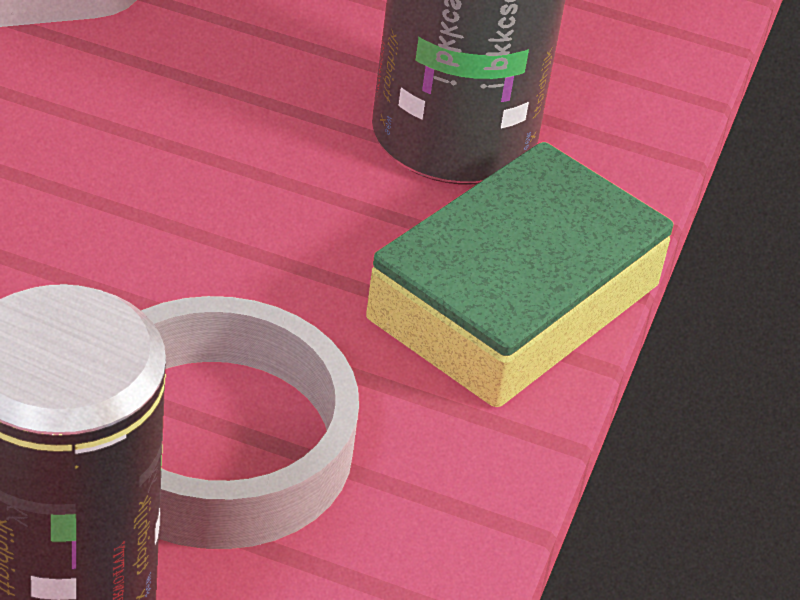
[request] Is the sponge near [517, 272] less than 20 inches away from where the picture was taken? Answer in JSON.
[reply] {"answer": false}
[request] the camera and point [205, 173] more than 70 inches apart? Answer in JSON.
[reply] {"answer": false}
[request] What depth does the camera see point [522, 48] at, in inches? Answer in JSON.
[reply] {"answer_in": 29.9}
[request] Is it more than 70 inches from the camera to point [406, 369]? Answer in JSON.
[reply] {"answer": false}
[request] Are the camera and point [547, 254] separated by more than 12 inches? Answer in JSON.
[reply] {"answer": true}
